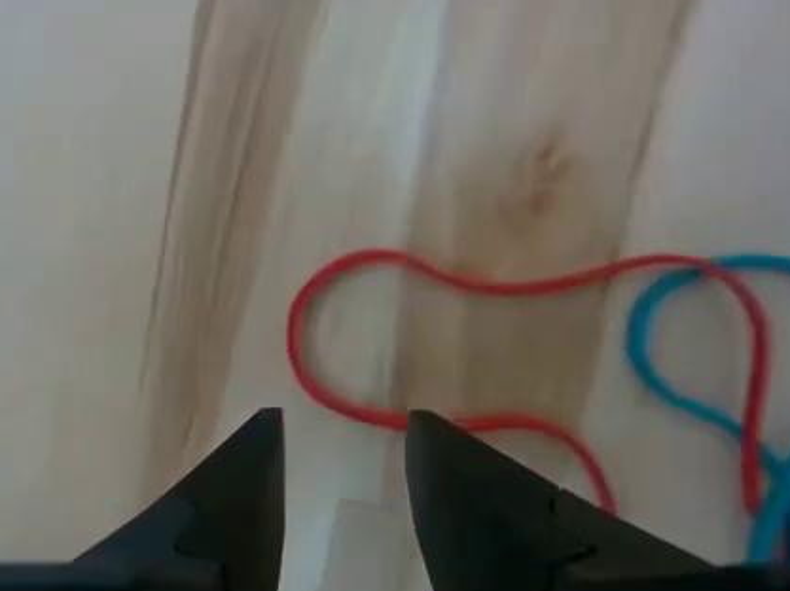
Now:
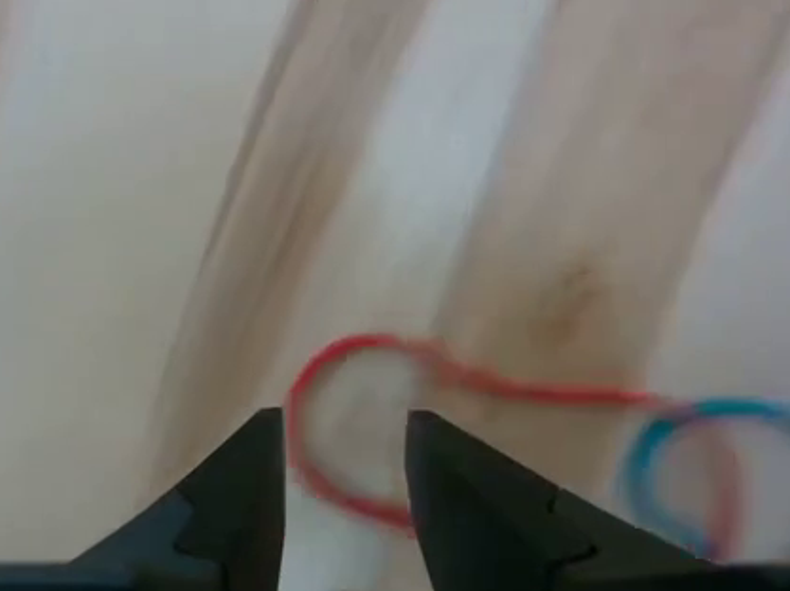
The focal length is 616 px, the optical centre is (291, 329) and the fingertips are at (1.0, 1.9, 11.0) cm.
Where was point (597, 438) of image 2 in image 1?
[590, 313]
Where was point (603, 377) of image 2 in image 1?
[588, 257]
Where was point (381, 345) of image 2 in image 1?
[365, 262]
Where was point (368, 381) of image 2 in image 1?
[356, 296]
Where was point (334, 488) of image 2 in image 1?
[336, 400]
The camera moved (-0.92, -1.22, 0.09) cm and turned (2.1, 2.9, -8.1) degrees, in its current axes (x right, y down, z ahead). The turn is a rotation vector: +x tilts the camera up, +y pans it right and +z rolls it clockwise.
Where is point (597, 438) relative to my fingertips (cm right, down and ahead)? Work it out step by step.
In image 1: (590, 313)
Lens distortion: small
Corrected for the turn = (590, 313) rotated by (-2.1, -2.9, 8.1) degrees = (550, 375)
Shift in y = 375 - 438 = -63 px
Pixels from centre = 375 - 329 = 46 px
Depth = (focal length * move down - pixels from centre * move ahead) / shift = (616 * (-1.22) - 46 * 0.09) / (-63) = (-751.52 - 4.14) / (-63) = -755.66 / (-63) = 12.0 cm
Right of the camera = (x - centre x) * depth / focal length = (597 - 291) * 12.0 / 616 = 6.0 cm
Down from the camera = (y - centre y) * depth / focal length = (438 - 329) * 12.0 / 616 = 2.1 cm
From the fingertips = (right, down, depth) - fingertips = (6.0, 2.1, 12.0) - (1.0, 1.9, 11.0) = (5.0, 0.2, 1.0) cm
Between the fingers? no
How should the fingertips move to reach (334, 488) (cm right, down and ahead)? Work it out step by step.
In image 1: (336, 400)
Lens distortion: small
Corrected for the turn = (336, 400) rotated by (-2.1, -2.9, 8.1) degrees = (293, 426)
Shift in y = 426 - 488 = -62 px
Pixels from centre = 426 - 329 = 97 px
Depth = (focal length * move down - pixels from centre * move ahead) / shift = (616 * (-1.22) - 97 * 0.09) / (-62) = (-751.52 - 8.73) / (-62) = -760.25 / (-62) = 12.3 cm
Right of the camera = (x - centre x) * depth / focal length = (334 - 291) * 12.3 / 616 = 0.9 cm
Down from the camera = (y - centre y) * depth / focal length = (488 - 329) * 12.3 / 616 = 3.2 cm
From the fingertips = (right, down, depth) - fingertips = (0.9, 3.2, 12.3) - (1.0, 1.9, 11.0) = (-0.1, 1.3, 1.3) cm
Between the fingers? maybe
